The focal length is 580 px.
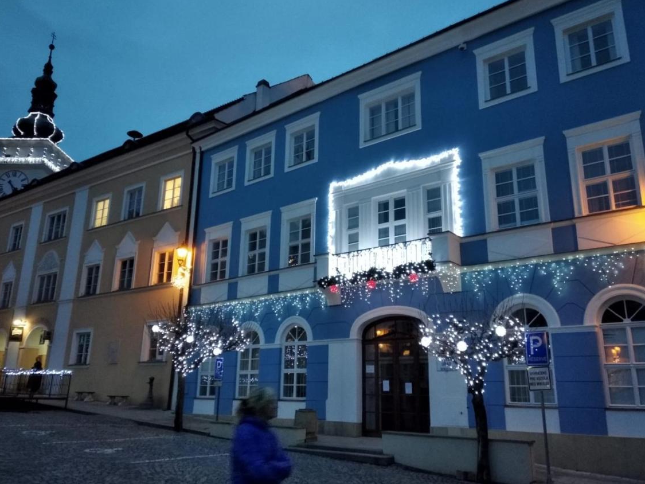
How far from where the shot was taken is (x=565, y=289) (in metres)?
13.0

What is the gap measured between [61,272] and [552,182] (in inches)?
958

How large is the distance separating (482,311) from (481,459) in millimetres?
4082

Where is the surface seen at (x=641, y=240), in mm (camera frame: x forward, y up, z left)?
(12107, 29, -6686)

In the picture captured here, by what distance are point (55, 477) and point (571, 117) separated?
13.2m

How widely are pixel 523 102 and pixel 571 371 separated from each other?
22.1 ft

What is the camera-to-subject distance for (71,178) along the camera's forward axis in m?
30.2

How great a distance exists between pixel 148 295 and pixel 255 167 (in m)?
7.24

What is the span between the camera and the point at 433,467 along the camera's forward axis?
38.7ft

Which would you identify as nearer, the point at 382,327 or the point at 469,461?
the point at 469,461

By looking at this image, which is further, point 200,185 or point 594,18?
point 200,185

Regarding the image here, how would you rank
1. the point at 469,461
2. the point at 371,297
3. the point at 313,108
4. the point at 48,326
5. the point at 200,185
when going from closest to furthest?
1. the point at 469,461
2. the point at 371,297
3. the point at 313,108
4. the point at 200,185
5. the point at 48,326

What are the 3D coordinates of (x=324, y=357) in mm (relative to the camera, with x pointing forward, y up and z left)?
(17298, -3462, -52)

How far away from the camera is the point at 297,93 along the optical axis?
20.3 metres

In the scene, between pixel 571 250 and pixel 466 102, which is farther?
pixel 466 102

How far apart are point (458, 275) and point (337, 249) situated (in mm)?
4252

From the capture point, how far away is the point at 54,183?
102 feet

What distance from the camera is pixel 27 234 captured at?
32.6m

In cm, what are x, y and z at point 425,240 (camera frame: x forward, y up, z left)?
(1511, 4, -270)

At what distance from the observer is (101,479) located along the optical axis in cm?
945

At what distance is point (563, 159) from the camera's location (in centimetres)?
1376

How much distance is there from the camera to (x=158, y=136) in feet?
85.4

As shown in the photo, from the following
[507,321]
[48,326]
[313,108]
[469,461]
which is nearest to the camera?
[469,461]
